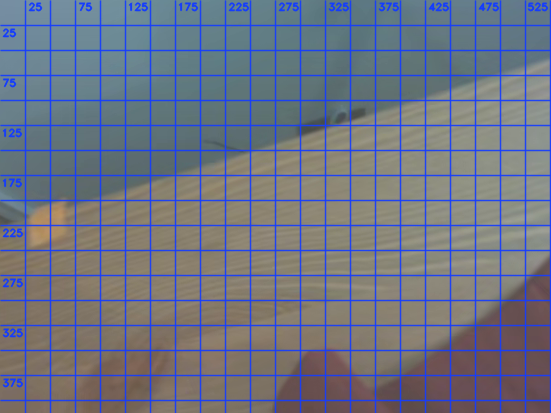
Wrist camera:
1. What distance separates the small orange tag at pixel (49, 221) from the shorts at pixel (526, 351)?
approx. 256 millimeters
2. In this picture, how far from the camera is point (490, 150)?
approx. 284 millimeters
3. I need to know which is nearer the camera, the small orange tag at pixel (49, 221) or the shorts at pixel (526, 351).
the shorts
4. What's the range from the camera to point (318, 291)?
approx. 277 millimeters
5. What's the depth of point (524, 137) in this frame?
approx. 283 millimeters
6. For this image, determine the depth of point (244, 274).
approx. 287 millimeters
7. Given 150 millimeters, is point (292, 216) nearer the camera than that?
no
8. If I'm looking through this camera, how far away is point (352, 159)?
approx. 296 millimeters
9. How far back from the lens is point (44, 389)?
approx. 288 millimeters
